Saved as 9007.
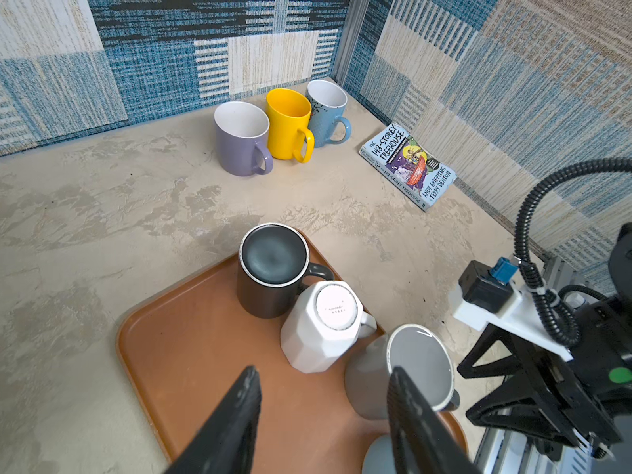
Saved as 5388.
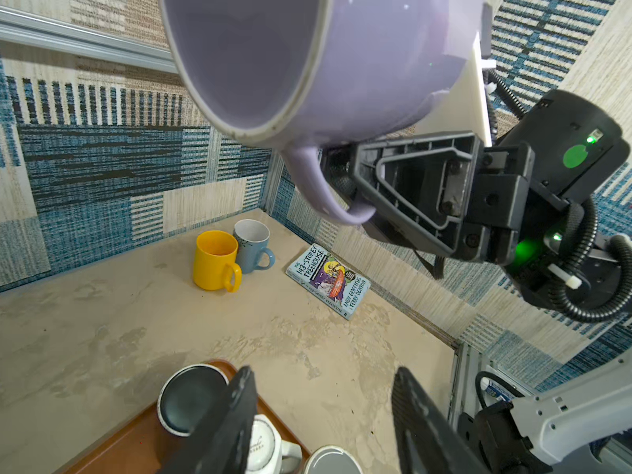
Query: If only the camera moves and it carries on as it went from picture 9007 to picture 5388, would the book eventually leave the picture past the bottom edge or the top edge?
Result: the bottom edge
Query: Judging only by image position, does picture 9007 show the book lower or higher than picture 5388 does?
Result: higher
